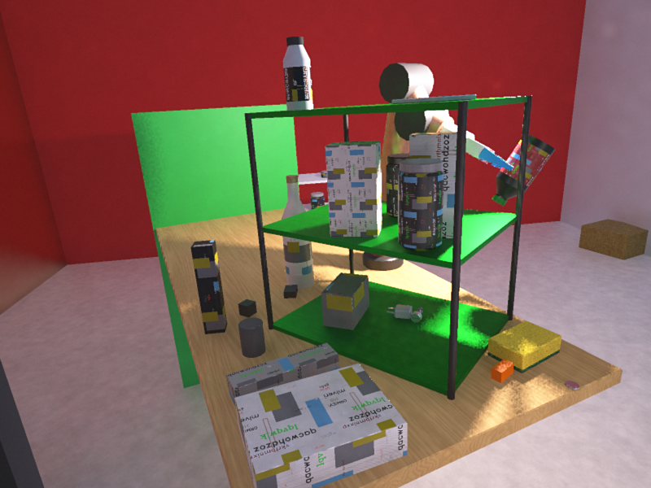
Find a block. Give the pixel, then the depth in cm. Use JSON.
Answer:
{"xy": [290, 291], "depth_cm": 108.7}

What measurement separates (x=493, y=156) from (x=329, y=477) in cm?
70.1

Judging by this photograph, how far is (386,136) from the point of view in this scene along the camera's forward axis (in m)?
1.115

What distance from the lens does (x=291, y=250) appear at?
1110 mm

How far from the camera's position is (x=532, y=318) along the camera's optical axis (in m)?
2.558

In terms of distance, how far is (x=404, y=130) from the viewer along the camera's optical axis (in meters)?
1.047

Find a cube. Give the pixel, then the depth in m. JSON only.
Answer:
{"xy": [247, 308], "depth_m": 0.997}

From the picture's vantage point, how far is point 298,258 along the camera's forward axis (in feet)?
3.654

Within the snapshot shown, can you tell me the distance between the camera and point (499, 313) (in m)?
0.931

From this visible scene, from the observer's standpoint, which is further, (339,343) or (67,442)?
(67,442)

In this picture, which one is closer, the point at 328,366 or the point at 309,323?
the point at 328,366

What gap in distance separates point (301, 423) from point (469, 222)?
1.594ft

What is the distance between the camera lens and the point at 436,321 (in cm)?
91.3

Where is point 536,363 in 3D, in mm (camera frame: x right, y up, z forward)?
(379, -214, 761)

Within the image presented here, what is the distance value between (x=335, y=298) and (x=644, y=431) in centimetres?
158.7

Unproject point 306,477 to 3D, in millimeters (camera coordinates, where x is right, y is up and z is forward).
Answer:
(-24, -293, 533)

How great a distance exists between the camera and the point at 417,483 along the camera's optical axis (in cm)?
150.3

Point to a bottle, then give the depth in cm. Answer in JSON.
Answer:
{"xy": [533, 167], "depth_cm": 88.8}

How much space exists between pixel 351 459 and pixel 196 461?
4.444 feet
